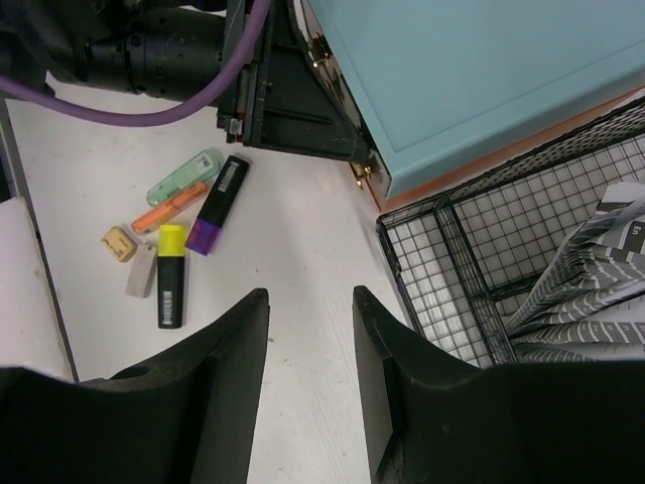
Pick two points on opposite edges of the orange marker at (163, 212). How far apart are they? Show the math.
Actual size ~ 8.4 cm
Edge pixels: (135, 231), (206, 185)
Size in pixels = sqrt((206 - 135)**2 + (231 - 185)**2) = 85 px
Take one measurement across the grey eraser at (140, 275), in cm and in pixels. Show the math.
Actual size ~ 5.3 cm
Edge pixels: (136, 296), (148, 245)
Size in pixels = sqrt((148 - 136)**2 + (296 - 245)**2) = 52 px
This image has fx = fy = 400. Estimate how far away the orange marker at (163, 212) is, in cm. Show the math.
Distance = focal length * actual size / size in pixels = 400 * 8.4 / 85 = 39.5 cm
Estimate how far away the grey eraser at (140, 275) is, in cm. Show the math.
Distance = focal length * actual size / size in pixels = 400 * 5.3 / 52 = 40.8 cm
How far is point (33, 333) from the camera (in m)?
0.416
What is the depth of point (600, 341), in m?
0.214
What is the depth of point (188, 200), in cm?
40.2
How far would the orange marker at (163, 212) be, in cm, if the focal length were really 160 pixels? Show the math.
Distance = focal length * actual size / size in pixels = 160 * 8.4 / 85 = 15.8 cm
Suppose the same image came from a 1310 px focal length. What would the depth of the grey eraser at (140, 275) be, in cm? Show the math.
Distance = focal length * actual size / size in pixels = 1310 * 5.3 / 52 = 133.5 cm
